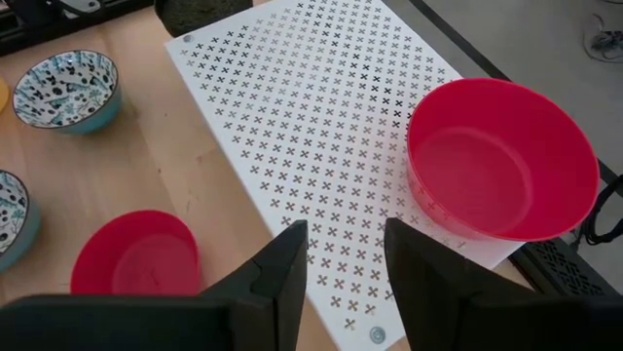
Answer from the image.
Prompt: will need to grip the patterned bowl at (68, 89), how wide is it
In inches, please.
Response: ~4.8 inches.

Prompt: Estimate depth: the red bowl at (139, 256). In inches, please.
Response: ~13.5 inches.

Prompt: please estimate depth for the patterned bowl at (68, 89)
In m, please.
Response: ~0.417 meters.

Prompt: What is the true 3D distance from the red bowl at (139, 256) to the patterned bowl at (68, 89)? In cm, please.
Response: ~25.8 centimeters.

